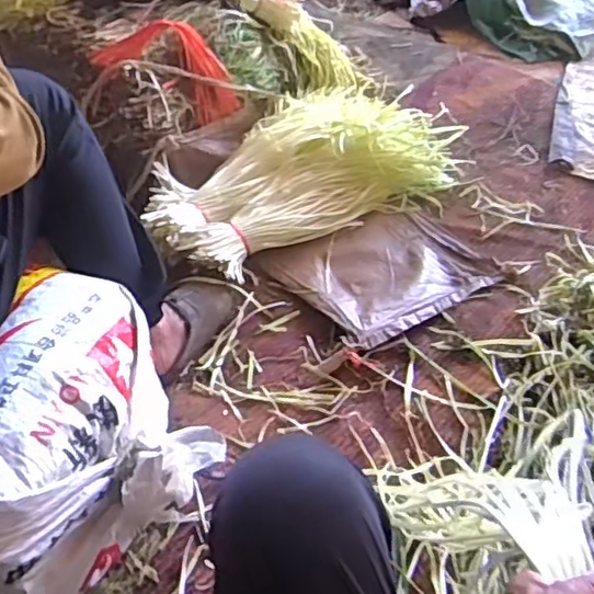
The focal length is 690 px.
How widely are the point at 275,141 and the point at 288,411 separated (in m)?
0.554

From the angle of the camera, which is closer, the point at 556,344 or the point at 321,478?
the point at 321,478

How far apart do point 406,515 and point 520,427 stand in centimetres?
26.7

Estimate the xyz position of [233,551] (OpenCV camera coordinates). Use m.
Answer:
(-0.042, 0.172, 0.470)

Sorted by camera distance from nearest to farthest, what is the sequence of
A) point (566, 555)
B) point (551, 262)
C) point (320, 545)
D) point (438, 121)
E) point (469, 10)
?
1. point (320, 545)
2. point (566, 555)
3. point (551, 262)
4. point (438, 121)
5. point (469, 10)

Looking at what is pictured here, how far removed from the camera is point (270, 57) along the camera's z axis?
148.5cm

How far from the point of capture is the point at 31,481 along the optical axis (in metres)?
0.698

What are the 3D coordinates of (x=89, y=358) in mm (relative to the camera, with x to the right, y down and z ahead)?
(-239, 71, 804)

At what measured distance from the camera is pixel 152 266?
3.410 feet

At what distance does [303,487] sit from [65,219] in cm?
64.2

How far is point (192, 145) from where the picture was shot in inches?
53.37

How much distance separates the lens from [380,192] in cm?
136.5

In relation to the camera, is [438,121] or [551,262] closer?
[551,262]

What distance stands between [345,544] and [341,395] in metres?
0.623

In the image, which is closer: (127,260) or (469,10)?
(127,260)

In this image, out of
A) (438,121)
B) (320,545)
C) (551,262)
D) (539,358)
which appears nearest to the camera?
(320,545)

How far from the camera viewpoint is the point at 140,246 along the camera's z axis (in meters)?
1.039

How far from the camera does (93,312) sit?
859mm

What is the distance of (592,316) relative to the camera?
1.121 metres

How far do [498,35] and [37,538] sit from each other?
5.876ft

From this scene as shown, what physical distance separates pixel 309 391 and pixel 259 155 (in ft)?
1.620

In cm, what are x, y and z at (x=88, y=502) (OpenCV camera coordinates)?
(-23.2, 22.9, 77.8)

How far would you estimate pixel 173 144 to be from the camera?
1279 millimetres
